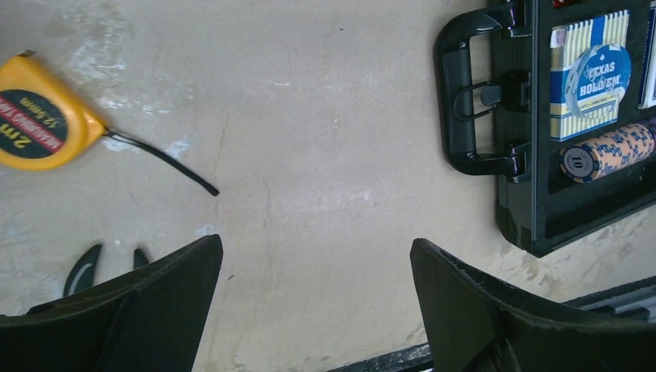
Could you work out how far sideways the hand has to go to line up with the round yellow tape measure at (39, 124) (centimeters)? Around 16.7 cm left.
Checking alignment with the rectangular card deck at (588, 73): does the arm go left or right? Should be right.
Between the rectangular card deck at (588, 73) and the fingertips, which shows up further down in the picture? The fingertips are further down in the picture.
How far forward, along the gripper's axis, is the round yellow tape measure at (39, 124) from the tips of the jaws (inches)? About 3.1 in, forward only.
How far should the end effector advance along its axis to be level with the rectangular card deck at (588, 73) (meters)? 0.160 m forward.
